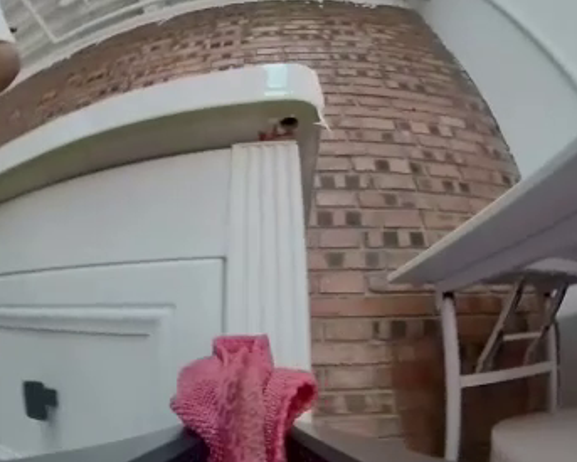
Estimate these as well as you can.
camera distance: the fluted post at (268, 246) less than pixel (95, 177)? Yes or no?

Yes

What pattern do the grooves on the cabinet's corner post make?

Vertical parallel lines

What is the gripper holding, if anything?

It is holding a bunched-up piece of textured fabric.

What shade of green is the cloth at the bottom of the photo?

It's pink, not green

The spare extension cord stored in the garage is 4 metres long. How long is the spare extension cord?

4 metres

